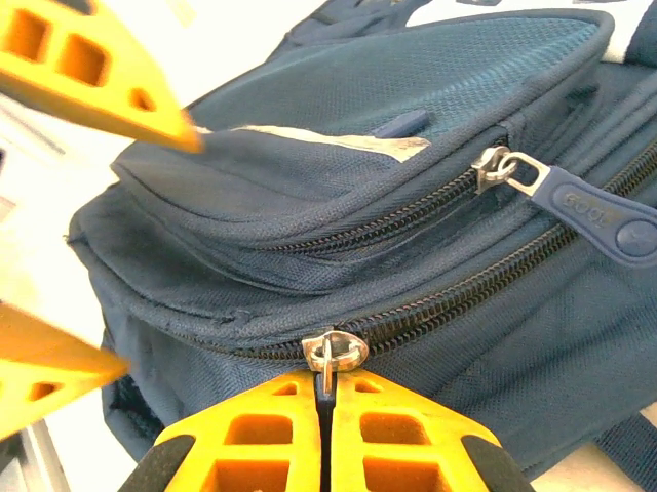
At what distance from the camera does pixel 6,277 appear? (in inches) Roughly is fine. 20 in
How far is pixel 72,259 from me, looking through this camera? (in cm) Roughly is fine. 45 cm
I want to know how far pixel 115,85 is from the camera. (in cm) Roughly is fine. 9 cm
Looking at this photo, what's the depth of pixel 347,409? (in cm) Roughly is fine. 7 cm
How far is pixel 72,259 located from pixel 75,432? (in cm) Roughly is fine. 20 cm
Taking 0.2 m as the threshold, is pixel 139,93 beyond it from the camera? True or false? false
